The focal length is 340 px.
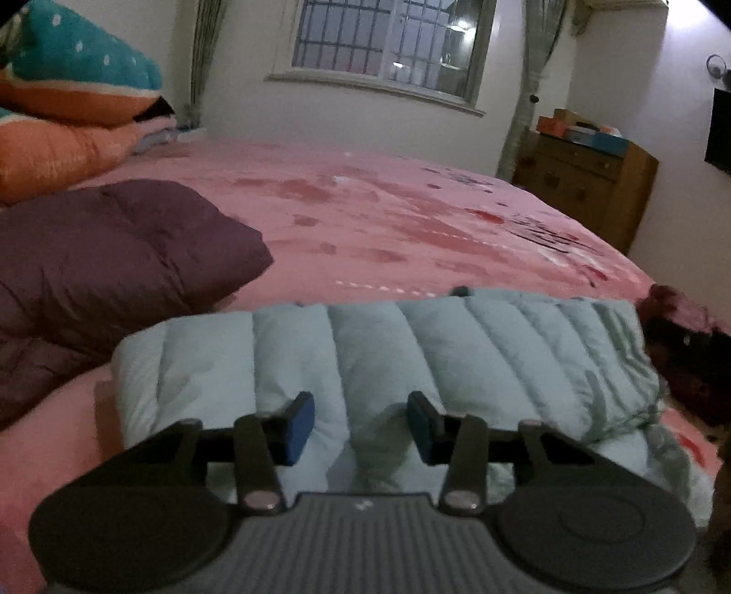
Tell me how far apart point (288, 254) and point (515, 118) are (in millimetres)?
2460

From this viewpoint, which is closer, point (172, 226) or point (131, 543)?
point (131, 543)

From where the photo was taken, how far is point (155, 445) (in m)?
0.078

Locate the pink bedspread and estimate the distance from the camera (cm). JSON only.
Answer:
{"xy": [389, 229], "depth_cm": 49.0}

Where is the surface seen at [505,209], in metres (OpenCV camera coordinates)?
(0.355, -0.283, 0.775)

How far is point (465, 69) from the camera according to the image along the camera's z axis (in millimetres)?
1935

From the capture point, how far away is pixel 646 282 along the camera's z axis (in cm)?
58.5

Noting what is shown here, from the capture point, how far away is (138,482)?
0.192 feet

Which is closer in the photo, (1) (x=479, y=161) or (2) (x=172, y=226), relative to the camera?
(2) (x=172, y=226)

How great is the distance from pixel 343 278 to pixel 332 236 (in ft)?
0.350

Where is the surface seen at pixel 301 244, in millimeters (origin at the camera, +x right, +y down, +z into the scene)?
(-74, -94, 404)

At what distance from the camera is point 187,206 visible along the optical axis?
27.5cm

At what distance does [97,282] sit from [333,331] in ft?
0.566

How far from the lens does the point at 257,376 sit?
0.590 ft

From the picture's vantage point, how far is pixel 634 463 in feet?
0.556

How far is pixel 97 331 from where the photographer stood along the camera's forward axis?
196mm

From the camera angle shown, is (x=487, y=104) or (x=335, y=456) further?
(x=487, y=104)

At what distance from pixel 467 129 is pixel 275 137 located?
134.1 cm

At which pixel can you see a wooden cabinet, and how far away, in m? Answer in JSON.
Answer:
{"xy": [590, 192], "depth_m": 1.479}

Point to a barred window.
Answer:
(389,46)
